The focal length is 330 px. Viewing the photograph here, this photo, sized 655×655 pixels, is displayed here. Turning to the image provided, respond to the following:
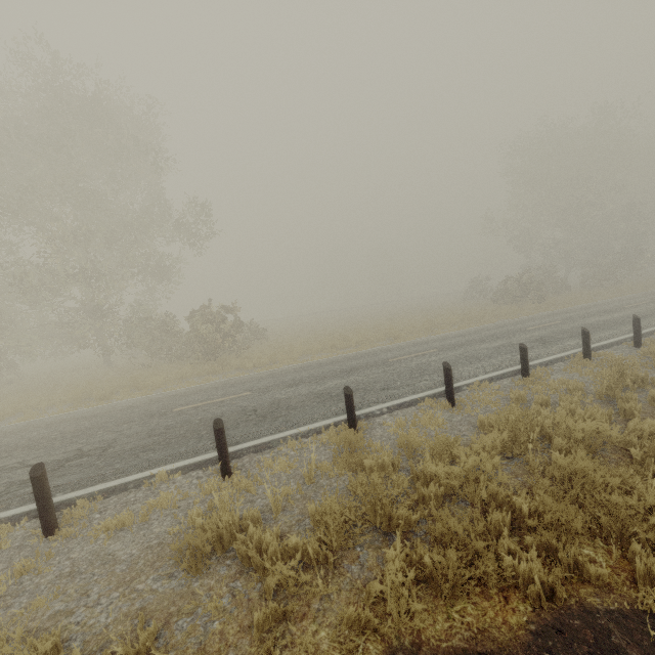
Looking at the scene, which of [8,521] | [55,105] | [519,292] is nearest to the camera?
[8,521]

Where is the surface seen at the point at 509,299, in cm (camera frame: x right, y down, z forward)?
(1492, -231, 2689)

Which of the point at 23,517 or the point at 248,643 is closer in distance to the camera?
the point at 248,643

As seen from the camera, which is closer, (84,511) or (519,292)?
(84,511)

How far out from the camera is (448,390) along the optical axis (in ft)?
25.0

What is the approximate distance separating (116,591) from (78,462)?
4.25 m

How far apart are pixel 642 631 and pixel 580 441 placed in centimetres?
276

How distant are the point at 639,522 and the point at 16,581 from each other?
7.21m

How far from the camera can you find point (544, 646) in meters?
2.76

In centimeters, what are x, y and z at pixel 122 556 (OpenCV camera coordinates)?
(-265, 295, 423)

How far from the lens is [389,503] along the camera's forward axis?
405 centimetres

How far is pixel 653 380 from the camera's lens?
7348 mm

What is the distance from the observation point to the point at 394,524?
3.96 m

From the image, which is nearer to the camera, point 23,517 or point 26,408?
point 23,517

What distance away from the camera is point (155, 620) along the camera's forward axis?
122 inches

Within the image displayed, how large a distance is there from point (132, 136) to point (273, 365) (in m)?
15.7

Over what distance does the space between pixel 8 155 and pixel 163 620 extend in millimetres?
24091

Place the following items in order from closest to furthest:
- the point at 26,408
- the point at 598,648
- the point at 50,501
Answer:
the point at 598,648 < the point at 50,501 < the point at 26,408

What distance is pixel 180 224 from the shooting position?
2098cm

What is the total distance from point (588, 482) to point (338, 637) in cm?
345

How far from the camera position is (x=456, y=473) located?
14.0 ft

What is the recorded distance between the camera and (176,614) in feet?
10.9
